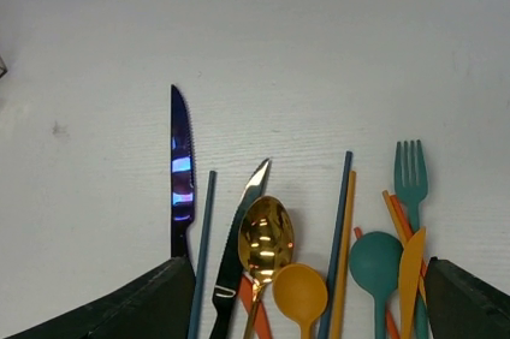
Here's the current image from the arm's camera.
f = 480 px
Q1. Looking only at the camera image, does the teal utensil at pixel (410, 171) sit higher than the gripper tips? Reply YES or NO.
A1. YES.

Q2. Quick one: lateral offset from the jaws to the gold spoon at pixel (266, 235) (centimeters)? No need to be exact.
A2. It's 3 centimeters to the left.

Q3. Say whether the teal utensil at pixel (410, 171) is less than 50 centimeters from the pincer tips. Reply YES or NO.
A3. YES

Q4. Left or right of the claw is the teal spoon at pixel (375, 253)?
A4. My answer: right.

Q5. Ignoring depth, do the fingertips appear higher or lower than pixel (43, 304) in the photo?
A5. The fingertips are higher in the photo.

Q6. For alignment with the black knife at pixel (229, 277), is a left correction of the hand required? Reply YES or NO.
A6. YES

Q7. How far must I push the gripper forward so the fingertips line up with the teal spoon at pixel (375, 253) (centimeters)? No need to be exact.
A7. Approximately 11 centimeters.

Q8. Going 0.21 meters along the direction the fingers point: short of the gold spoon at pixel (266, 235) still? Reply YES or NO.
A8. NO

